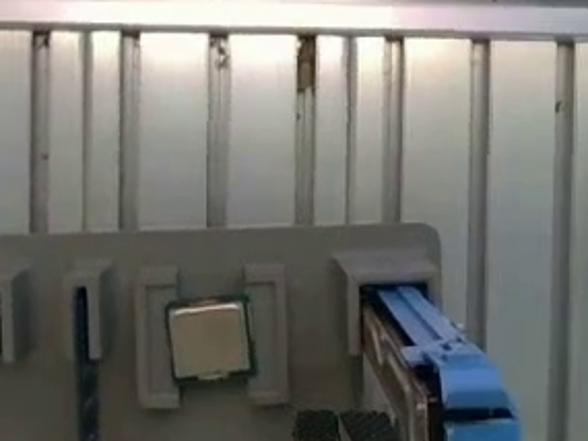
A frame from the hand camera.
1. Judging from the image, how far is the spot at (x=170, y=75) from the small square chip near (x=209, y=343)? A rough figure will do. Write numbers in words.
Twelve centimetres.
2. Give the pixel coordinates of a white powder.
No white powder in this image.
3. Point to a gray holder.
(x=42, y=299)
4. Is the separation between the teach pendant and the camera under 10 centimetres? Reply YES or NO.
Not in view.
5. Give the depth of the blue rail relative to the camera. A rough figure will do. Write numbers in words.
Twenty-two centimetres.
